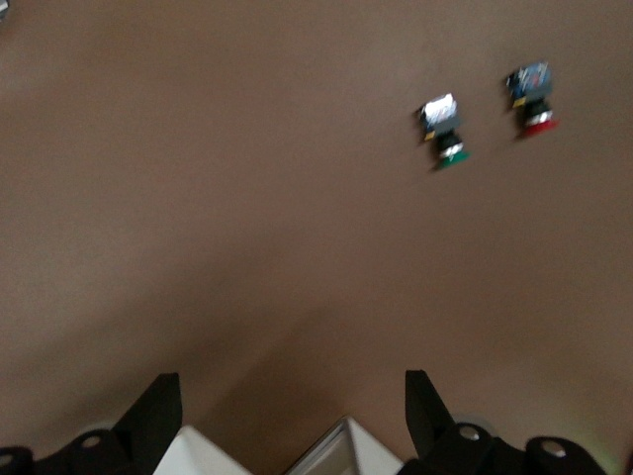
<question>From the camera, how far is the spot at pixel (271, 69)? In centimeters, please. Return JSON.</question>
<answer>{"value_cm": 45.0}</answer>
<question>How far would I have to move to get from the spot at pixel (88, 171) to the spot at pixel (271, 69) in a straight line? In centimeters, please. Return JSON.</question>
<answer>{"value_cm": 25.2}</answer>
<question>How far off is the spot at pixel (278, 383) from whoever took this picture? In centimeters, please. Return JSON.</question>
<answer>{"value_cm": 52.6}</answer>
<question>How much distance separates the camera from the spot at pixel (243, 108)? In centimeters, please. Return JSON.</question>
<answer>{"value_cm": 45.6}</answer>
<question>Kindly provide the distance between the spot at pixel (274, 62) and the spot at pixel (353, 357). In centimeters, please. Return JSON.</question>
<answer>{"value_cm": 39.1}</answer>
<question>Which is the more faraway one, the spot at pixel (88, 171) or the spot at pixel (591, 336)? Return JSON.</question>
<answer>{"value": "spot at pixel (591, 336)"}</answer>
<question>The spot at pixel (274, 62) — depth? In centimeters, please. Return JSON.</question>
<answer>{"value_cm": 44.8}</answer>
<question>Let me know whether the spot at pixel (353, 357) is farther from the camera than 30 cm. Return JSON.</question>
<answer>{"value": true}</answer>
